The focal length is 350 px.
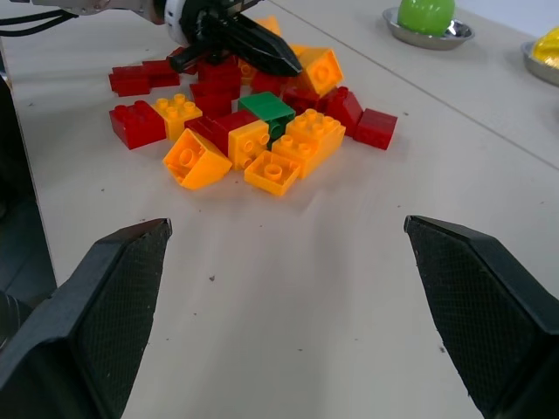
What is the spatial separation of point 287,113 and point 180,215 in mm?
115

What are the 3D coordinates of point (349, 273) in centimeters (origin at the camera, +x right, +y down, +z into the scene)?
(4.5, 3.9, 20.8)

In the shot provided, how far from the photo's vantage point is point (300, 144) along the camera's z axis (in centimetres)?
25.5

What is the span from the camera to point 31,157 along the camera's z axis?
9.83 inches

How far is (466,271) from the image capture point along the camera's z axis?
74 mm

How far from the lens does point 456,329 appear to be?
7.8 centimetres

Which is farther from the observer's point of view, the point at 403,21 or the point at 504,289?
the point at 403,21

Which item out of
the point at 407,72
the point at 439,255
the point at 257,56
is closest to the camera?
the point at 439,255

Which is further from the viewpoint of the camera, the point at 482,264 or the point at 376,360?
the point at 376,360

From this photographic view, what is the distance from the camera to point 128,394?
0.071 meters

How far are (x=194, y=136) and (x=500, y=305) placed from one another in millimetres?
208

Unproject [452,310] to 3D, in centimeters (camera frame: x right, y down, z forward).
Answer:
(4.1, 2.4, 8.0)

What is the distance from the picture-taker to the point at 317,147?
0.260m

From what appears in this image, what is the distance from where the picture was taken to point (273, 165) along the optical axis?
25.1 cm

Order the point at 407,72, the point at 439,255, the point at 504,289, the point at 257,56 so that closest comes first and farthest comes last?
the point at 504,289, the point at 439,255, the point at 257,56, the point at 407,72

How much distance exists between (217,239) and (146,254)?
134mm

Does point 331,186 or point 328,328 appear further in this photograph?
point 331,186

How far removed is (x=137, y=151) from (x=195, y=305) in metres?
0.139

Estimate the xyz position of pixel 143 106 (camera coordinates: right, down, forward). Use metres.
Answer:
(-0.101, -0.079, 0.268)

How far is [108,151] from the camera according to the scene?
0.262m

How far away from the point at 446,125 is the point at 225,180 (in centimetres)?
23.5

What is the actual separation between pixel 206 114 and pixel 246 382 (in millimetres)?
213

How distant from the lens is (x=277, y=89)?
0.316 meters
